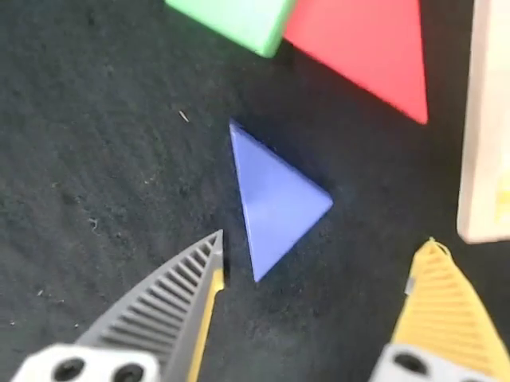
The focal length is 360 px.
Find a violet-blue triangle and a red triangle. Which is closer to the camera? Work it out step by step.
Violet-blue triangle: at (275, 200), depth ≈ 13.4 cm
Red triangle: at (366, 44), depth ≈ 11.4 cm
Depths: 11.4 < 13.4
Answer: red triangle
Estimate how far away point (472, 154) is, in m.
0.133
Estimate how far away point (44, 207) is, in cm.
14.9
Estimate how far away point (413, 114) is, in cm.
12.5
